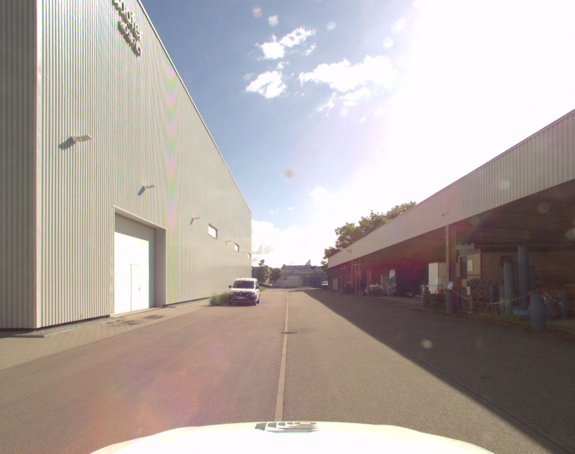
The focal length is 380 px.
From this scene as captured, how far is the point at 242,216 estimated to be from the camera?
57.1m

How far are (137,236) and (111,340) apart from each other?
1048 centimetres

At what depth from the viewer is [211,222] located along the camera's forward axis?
33958 millimetres

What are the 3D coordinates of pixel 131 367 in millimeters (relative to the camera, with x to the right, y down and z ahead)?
(-2762, 2443, 6341)

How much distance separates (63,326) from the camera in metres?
11.3

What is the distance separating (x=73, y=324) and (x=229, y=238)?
32474mm

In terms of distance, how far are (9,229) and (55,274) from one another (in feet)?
5.43

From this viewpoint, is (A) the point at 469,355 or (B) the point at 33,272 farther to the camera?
(B) the point at 33,272

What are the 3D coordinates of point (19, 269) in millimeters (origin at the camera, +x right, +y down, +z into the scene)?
(-7369, 1158, 10174)

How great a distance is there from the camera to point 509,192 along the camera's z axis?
12.9 m

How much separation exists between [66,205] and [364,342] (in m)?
9.90

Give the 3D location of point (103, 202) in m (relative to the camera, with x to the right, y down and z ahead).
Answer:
(-6.93, -0.87, 14.28)

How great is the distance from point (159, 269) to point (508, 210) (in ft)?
65.0

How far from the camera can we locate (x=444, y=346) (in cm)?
800

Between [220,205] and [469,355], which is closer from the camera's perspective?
[469,355]

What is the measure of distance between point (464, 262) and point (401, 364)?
52.0 ft

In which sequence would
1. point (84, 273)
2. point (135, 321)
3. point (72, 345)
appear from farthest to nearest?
point (135, 321) > point (84, 273) > point (72, 345)

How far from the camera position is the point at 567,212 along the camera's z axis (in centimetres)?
2090

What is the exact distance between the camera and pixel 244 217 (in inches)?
2333

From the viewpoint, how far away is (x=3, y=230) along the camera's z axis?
10.3m

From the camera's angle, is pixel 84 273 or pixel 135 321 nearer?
pixel 84 273

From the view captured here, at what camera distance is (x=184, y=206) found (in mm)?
25379

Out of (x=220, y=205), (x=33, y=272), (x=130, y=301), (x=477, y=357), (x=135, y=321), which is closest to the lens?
(x=477, y=357)
